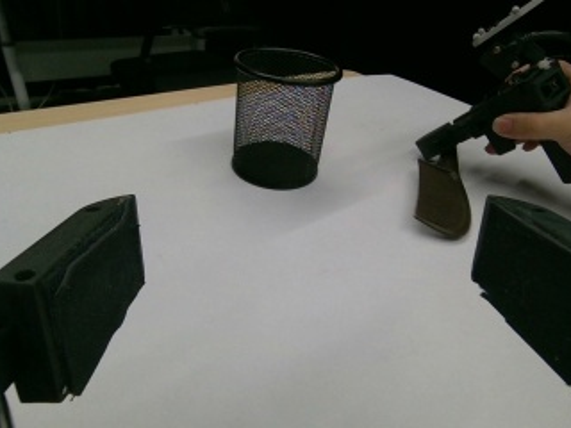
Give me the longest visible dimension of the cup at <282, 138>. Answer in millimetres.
Somewhere around 127 millimetres.
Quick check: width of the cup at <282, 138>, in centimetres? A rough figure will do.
About 8 centimetres, judging by the image.
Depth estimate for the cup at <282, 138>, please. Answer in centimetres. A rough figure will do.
I'd say 32 centimetres.
